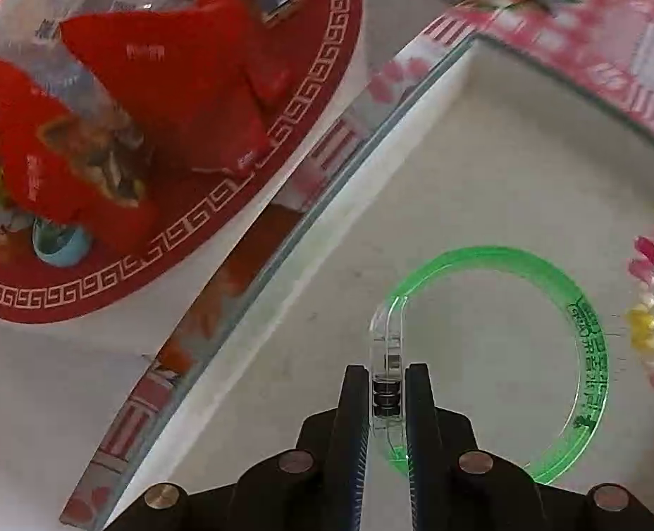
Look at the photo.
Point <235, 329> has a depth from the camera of 14 centimeters.
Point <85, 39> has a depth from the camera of 27 centimeters.
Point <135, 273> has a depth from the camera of 42 centimeters.
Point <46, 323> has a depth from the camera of 42 centimeters.
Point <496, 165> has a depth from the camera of 17 centimeters.
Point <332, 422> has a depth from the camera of 10 centimeters.
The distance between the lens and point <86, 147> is 34 centimeters.
